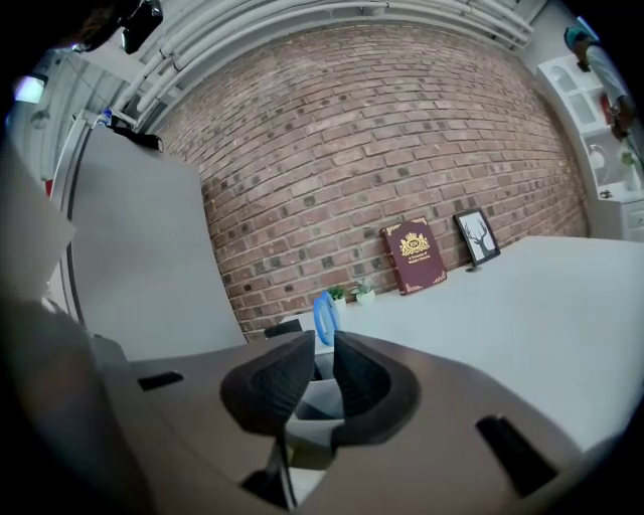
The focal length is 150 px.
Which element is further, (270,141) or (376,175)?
(270,141)

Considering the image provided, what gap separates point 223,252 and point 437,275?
84.9cm

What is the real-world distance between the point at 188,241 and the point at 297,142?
0.57 m

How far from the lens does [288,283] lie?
592 mm

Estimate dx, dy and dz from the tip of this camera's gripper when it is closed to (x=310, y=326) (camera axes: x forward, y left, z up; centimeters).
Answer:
(35.3, 3.5, -17.1)

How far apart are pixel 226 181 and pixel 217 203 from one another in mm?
112

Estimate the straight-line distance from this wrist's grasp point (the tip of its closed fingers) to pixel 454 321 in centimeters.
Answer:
32.7

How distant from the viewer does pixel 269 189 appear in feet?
1.86

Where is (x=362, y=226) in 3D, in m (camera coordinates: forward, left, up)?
(0.532, -0.141, 0.107)

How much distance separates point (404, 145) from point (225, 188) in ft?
2.57

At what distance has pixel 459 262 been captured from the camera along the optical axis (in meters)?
0.49

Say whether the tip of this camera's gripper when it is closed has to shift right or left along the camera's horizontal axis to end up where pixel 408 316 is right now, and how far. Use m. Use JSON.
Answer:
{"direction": "right", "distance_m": 0.218}

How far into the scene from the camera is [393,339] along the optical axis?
0.921ft

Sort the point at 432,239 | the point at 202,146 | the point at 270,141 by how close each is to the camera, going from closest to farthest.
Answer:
1. the point at 432,239
2. the point at 270,141
3. the point at 202,146

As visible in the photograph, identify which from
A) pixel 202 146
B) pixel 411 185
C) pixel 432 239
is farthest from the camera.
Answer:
pixel 202 146

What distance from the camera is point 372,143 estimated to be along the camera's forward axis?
49.3cm

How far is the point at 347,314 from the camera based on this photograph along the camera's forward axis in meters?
0.47

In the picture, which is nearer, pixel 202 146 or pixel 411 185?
pixel 411 185

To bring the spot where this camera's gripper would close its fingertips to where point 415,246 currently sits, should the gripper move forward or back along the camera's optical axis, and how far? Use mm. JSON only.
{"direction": "forward", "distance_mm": 338}

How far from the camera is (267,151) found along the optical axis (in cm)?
55.4

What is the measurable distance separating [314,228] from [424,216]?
390mm

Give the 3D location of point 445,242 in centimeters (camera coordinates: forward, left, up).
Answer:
(49.0, -46.5, 5.2)

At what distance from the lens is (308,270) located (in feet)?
1.89

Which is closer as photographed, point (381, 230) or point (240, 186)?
point (381, 230)

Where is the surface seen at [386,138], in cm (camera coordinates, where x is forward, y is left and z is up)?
(48.4, -24.9, 46.5)

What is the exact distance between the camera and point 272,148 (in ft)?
1.80

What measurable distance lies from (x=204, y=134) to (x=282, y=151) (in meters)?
0.58
